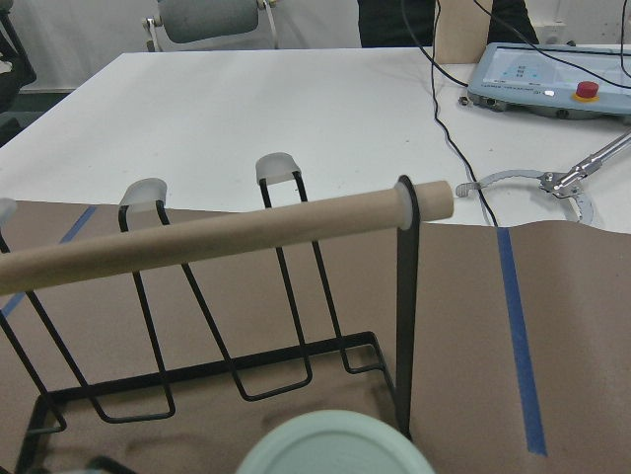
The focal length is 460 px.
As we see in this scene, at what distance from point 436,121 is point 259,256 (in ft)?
1.554

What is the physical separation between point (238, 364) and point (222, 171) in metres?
0.439

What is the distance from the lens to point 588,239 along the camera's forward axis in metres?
0.375

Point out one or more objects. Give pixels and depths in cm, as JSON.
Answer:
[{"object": "wooden dowel", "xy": [228, 238], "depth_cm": 15.3}]

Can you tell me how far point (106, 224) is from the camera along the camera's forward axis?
0.454 metres

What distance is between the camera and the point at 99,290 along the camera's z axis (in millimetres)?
384

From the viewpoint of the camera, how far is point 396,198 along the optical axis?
15.5 cm

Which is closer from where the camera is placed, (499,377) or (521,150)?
(499,377)

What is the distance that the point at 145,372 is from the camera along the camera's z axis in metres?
0.322

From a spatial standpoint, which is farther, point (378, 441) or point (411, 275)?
point (411, 275)

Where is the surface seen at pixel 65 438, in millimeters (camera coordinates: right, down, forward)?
(-158, 126, 288)

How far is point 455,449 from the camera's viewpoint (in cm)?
26.5

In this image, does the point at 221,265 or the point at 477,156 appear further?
the point at 477,156

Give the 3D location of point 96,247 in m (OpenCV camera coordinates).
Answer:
(-0.073, 0.003, 0.152)

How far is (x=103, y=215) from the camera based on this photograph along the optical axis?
18.36 inches

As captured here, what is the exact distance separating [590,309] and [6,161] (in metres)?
0.876

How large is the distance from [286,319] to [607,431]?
0.214 m

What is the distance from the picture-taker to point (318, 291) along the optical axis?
36.4 centimetres
